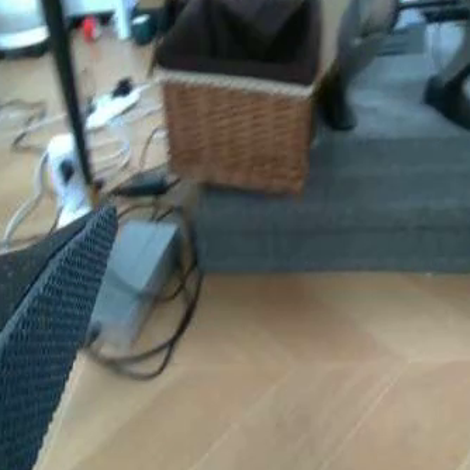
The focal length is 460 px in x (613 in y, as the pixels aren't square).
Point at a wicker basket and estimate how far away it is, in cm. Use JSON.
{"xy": [238, 131], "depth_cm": 94.5}
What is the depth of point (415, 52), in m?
1.54
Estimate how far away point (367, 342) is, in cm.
84.1
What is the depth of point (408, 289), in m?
0.93
